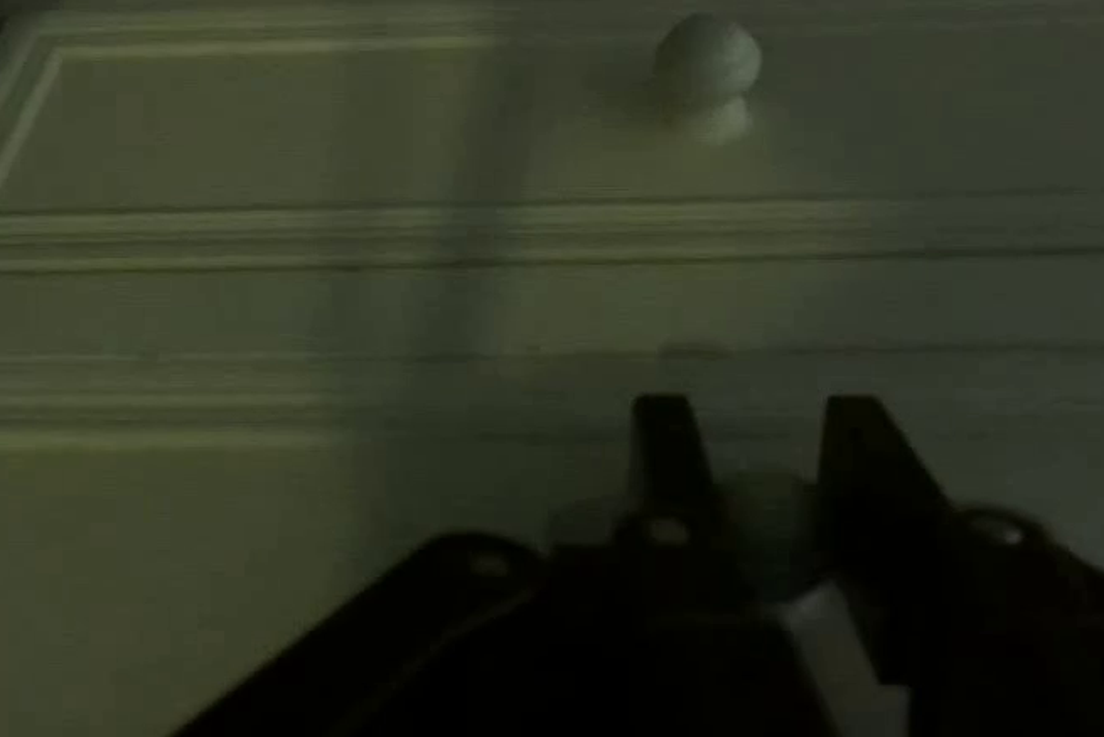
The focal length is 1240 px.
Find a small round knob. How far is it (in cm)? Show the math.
Pixel: (712, 49)
Edges: (693, 128), (718, 16)
Apparent size = √((718 - 693)² + (128 - 16)²) = 115 px
Real size ≈ 2.0 cm
Depth = focal length × real size / apparent size = 1240 × 2.0 / 115 = 21.6 cm
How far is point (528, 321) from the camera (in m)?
0.201
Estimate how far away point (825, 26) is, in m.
0.252
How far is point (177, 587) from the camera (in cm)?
17.1
